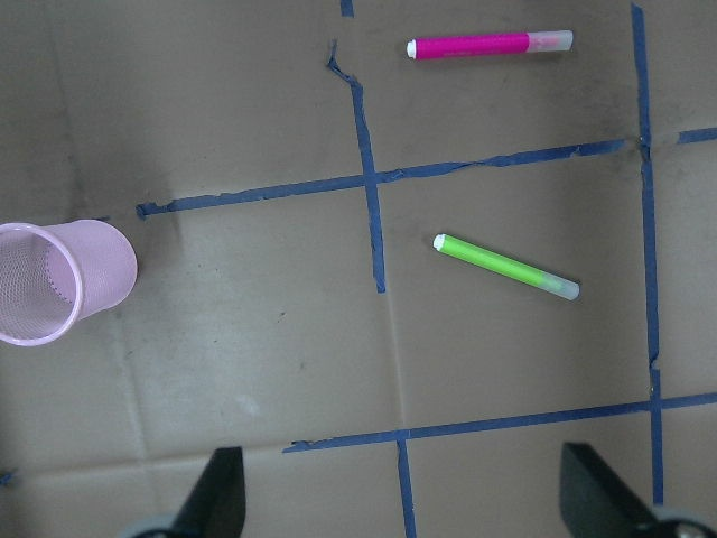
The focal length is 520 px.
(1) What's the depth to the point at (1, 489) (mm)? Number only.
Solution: 505
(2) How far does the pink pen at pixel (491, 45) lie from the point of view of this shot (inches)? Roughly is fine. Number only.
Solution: 17
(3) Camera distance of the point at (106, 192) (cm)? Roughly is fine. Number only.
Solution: 46
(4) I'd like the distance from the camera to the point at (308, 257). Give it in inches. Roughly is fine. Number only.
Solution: 18
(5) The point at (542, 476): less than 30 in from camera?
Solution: Yes
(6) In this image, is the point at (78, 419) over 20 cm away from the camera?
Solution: Yes
